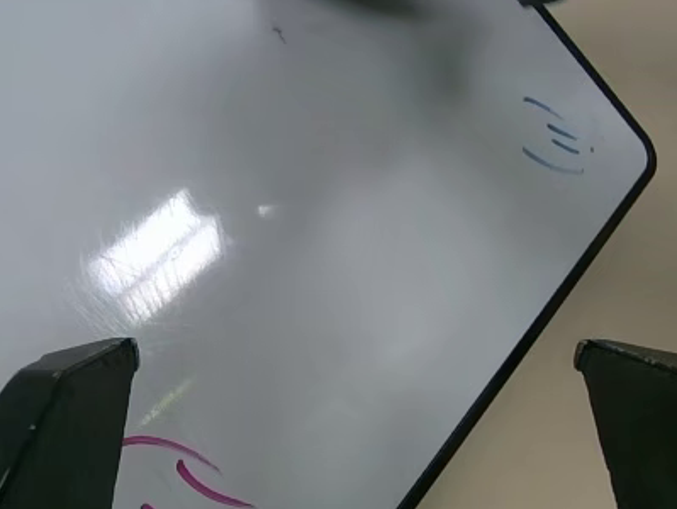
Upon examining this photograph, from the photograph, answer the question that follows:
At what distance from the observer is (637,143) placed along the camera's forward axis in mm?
273

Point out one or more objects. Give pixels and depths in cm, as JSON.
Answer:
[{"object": "small blue scribble", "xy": [553, 136], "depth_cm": 25.0}]

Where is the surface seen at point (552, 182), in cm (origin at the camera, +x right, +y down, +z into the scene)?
(7.5, -2.5, 24.2)

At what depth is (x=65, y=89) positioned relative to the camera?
0.17m

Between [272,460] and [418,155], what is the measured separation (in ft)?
0.35

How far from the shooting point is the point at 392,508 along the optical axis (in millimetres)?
173

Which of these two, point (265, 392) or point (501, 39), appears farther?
point (501, 39)

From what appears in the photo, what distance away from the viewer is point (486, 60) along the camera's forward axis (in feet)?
0.79

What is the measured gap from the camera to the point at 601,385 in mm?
100

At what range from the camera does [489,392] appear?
7.83 inches

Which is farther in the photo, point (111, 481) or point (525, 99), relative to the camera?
point (525, 99)

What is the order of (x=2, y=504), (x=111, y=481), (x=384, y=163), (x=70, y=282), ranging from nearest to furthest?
1. (x=2, y=504)
2. (x=111, y=481)
3. (x=70, y=282)
4. (x=384, y=163)

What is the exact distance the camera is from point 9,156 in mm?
154

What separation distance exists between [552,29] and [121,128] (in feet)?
0.57

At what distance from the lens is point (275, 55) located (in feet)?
0.66

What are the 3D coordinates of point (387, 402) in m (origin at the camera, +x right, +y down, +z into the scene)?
(0.013, 0.041, 0.183)

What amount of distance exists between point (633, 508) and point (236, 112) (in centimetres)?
14.3

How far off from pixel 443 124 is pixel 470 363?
7.9 centimetres
